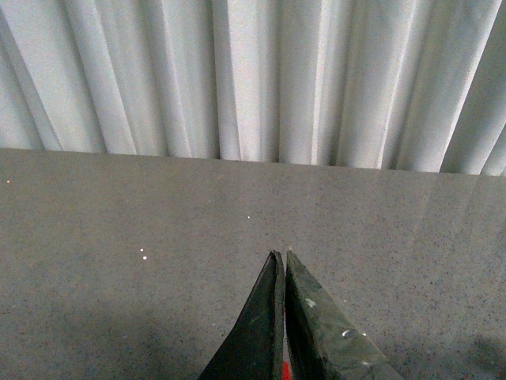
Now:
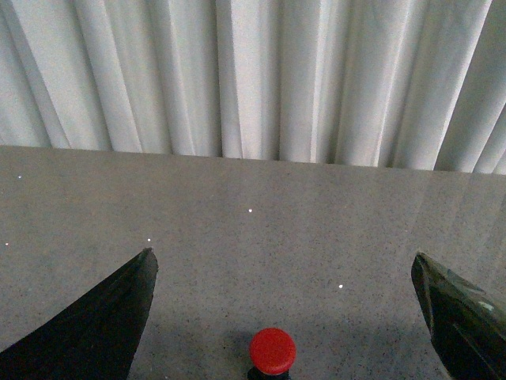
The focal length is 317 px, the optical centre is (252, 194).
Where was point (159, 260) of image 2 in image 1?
[152, 272]
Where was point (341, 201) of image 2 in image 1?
[344, 206]
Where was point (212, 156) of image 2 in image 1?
[209, 158]
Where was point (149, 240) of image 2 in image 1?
[141, 250]
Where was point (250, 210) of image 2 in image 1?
[248, 217]
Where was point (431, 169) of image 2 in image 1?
[437, 171]
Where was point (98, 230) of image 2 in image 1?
[88, 239]
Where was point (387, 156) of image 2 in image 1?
[391, 158]
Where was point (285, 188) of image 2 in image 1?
[284, 193]
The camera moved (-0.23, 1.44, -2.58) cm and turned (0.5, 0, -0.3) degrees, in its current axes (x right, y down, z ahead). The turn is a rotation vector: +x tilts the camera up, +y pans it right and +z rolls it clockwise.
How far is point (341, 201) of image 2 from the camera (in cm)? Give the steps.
Match in image 1: (344, 206)
Lens distortion: small
Without the rotation = (344, 206) rotated by (-0.5, 0, 0.3) degrees = (344, 209)
Shift in y = 209 - 201 = 8 px, too small to triangulate
Estimated depth ≈ 56.5 cm
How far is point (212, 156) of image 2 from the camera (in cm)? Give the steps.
Match in image 1: (209, 158)
Lens distortion: small
Without the rotation = (209, 158) rotated by (-0.5, 0, 0.3) degrees = (209, 161)
Shift in y = 161 - 156 = 5 px, too small to triangulate
Estimated depth ≈ 76.7 cm
